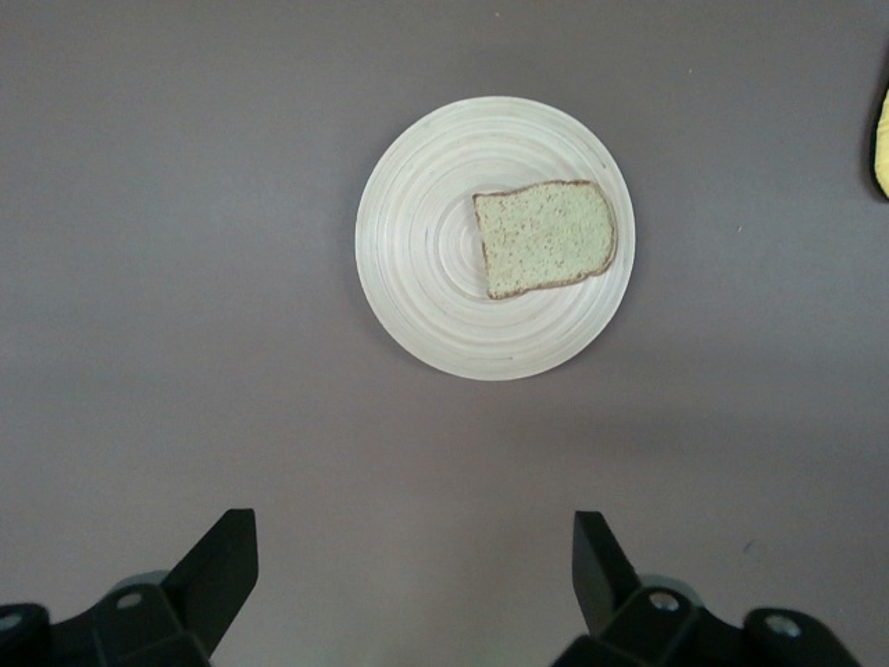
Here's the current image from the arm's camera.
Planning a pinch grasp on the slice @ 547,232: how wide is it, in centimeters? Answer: Around 14.4 cm, I'd say.
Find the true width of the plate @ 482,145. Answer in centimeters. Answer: It measures about 30.3 cm.
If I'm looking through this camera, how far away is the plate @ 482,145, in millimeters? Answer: Around 586 mm.
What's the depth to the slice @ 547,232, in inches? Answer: Somewhere near 22.9 in.
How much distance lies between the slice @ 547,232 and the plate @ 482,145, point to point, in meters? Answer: I get 0.119 m.
